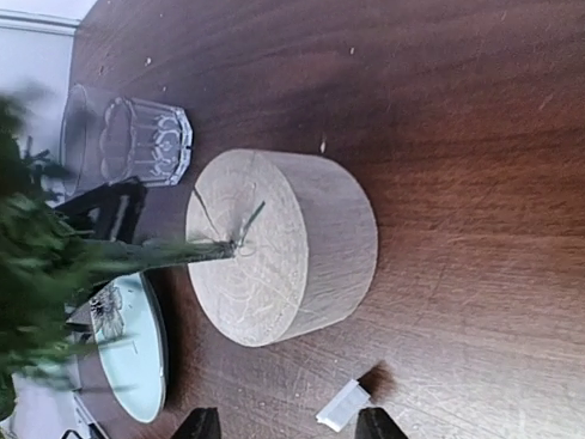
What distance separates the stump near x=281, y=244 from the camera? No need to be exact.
17 cm
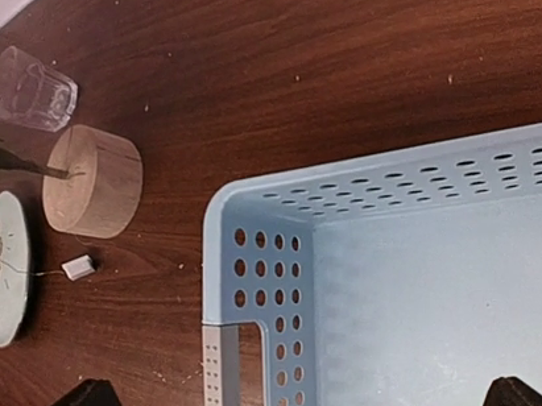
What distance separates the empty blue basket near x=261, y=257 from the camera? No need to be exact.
22 cm
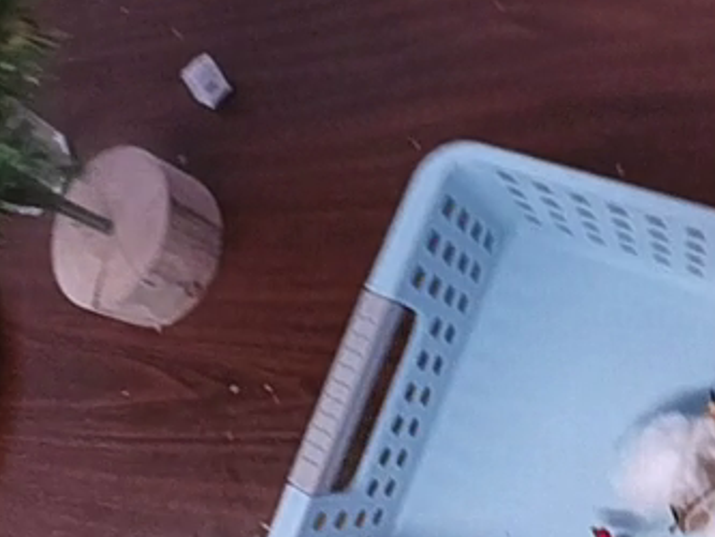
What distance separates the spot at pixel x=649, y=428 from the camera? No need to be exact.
27 cm
